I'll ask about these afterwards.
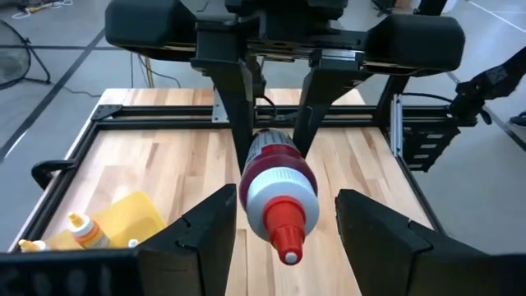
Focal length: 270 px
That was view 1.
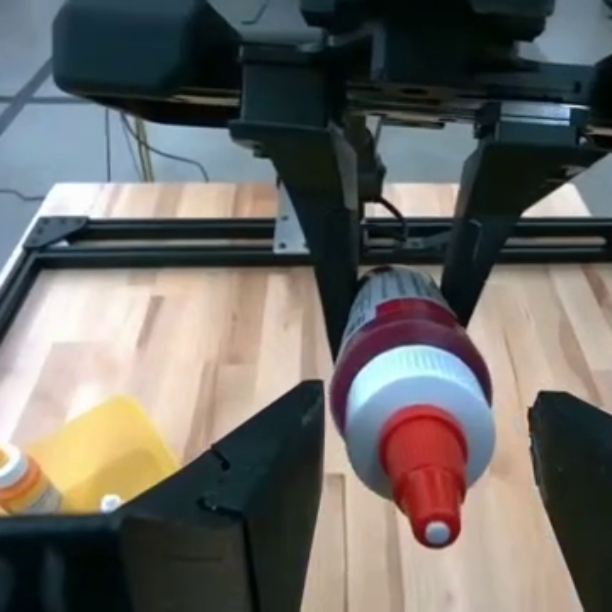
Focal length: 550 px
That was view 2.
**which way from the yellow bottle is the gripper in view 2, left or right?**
right

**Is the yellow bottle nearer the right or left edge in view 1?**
left

